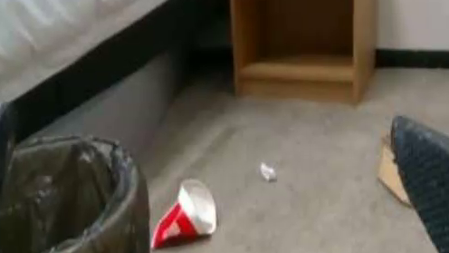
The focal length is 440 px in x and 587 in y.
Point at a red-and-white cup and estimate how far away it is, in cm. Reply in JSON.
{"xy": [190, 220], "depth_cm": 84.8}
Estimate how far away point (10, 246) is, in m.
0.58
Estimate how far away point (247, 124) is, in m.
1.26
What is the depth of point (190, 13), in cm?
130.3
